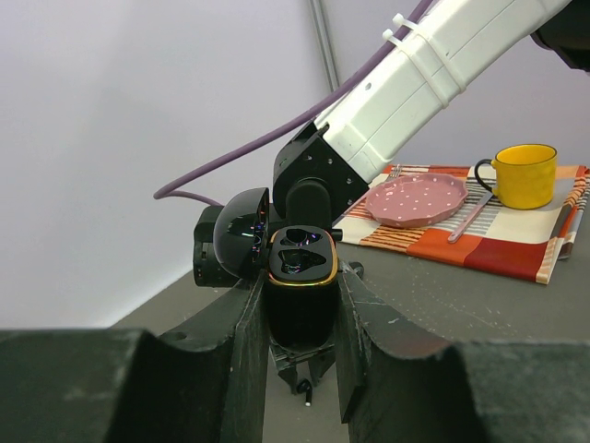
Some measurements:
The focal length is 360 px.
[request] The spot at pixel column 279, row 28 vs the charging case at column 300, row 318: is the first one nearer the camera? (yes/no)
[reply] no
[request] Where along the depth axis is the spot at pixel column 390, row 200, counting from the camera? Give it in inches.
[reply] 29.6 in
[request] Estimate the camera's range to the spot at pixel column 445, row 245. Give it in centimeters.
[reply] 57.6 cm
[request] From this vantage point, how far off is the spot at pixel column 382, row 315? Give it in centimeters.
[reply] 8.9 cm
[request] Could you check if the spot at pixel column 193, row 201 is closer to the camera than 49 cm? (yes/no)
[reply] no
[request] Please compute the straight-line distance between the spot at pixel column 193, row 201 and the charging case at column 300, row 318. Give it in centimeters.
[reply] 69.8 cm
